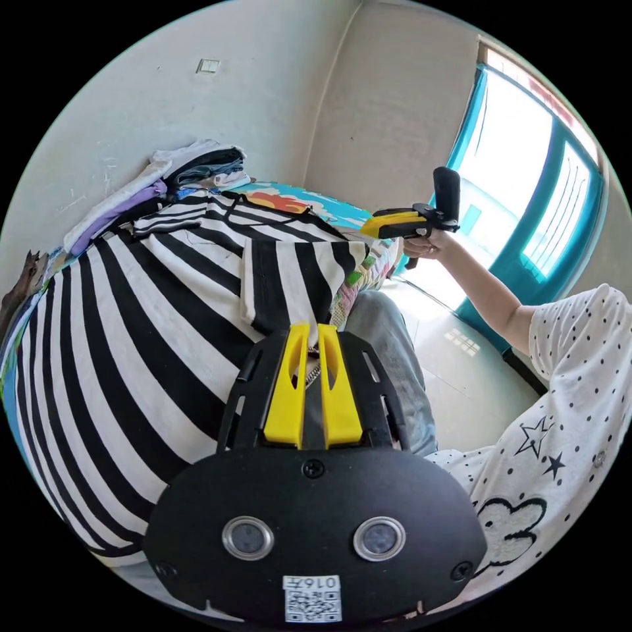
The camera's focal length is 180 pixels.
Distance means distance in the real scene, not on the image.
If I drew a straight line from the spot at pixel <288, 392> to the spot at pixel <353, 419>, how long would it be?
1.2 inches.
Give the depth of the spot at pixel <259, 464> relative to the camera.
1.8 inches.
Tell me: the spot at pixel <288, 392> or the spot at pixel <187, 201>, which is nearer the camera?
The spot at pixel <288, 392>.
